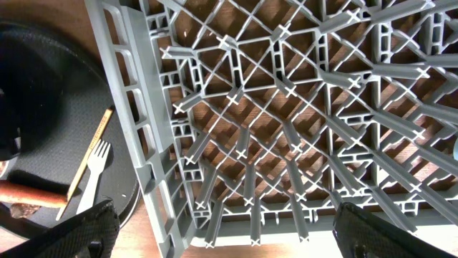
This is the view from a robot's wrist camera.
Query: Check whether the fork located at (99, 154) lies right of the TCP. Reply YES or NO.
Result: NO
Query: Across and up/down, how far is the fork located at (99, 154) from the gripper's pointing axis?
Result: left 7.8 inches and down 4.4 inches
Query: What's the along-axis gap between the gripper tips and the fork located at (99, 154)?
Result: 9.1 inches
